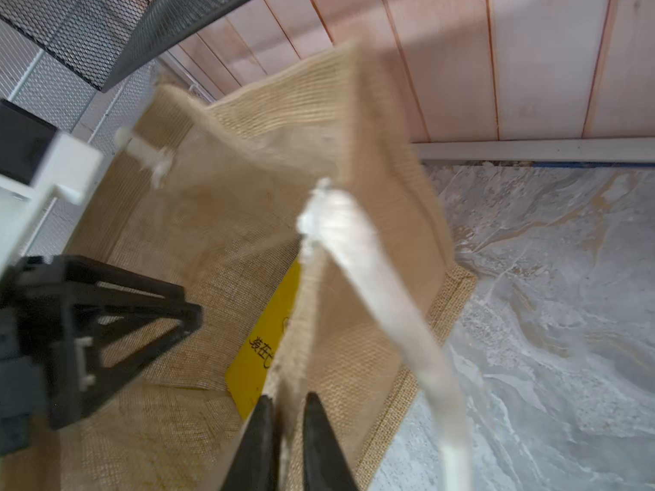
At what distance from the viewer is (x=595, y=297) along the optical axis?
22.8 cm

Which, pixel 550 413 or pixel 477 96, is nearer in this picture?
pixel 550 413

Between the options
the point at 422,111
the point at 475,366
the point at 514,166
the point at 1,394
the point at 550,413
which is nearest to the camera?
the point at 1,394

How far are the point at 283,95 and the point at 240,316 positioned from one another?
0.233 metres

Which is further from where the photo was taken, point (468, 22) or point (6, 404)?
point (468, 22)

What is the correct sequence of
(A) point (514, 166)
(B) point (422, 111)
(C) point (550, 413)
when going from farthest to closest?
(B) point (422, 111) → (A) point (514, 166) → (C) point (550, 413)

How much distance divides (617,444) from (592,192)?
16.4 centimetres

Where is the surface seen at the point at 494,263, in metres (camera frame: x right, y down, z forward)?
(0.140, 0.015, 0.269)

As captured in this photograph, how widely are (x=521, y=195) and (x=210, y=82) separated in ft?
1.480

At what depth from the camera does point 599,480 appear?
0.642ft

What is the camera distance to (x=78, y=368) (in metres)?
0.119

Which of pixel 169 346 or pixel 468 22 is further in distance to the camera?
pixel 468 22

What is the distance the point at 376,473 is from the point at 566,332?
0.584 feet

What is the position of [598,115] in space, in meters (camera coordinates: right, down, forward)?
(0.222, -0.101, 0.273)

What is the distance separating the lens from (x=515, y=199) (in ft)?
0.920

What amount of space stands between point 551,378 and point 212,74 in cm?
52.4

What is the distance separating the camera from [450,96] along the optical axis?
312mm

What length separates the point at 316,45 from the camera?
1.084 ft

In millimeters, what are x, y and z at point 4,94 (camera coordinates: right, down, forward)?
(-388, -169, 299)

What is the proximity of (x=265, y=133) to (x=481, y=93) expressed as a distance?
24.9 centimetres

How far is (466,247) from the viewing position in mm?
286

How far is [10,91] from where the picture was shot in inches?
11.91

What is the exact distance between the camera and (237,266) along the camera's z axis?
282 millimetres
